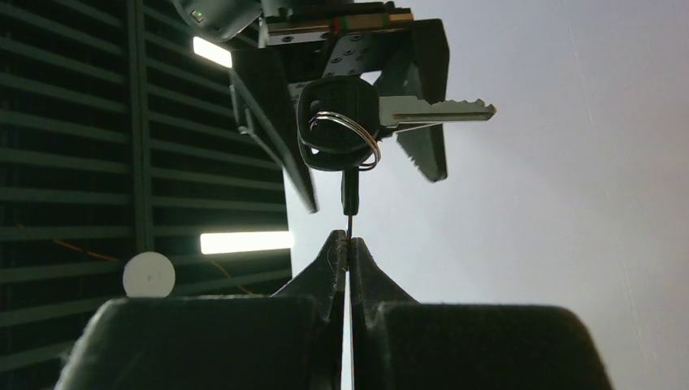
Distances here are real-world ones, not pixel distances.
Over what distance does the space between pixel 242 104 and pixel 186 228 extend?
2.044 metres

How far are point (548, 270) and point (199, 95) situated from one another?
228.9 cm

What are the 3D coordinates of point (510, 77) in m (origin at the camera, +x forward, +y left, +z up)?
(0.645, -0.296, 0.224)

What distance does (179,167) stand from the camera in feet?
6.839

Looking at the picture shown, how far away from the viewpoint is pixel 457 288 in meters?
0.678

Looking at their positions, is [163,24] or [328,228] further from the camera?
[163,24]

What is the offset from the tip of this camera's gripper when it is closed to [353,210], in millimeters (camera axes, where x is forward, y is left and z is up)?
(-31, -1, 14)

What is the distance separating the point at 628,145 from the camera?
542mm

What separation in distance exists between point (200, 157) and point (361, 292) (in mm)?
2316

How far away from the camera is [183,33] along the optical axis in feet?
7.362

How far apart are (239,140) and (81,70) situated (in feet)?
3.091

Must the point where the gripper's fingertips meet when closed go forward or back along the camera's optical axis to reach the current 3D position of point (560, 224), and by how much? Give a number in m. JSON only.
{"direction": "forward", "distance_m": 0.438}

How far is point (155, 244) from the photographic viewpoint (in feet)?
6.148

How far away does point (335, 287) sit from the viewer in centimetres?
8.9

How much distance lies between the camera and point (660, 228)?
0.514 metres

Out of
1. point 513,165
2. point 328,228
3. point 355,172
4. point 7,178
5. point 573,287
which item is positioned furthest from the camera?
point 7,178

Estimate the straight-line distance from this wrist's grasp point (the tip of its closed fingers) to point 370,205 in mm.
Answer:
651

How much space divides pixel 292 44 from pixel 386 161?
60.8 cm

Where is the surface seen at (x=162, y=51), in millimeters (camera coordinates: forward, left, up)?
(2114, 1147, 894)

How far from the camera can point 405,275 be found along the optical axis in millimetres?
740

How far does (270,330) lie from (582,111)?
691 millimetres

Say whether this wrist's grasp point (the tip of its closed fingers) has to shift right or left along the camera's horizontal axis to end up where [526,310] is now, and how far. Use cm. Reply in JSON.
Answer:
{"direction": "right", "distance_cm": 1.8}

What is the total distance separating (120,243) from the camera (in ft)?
5.856

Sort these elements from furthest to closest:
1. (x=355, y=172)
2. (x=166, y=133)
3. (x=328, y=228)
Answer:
(x=166, y=133) → (x=328, y=228) → (x=355, y=172)

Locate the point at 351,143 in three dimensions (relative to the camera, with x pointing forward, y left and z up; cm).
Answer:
(11.1, 0.0, 1.7)

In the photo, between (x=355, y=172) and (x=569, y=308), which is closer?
(x=355, y=172)
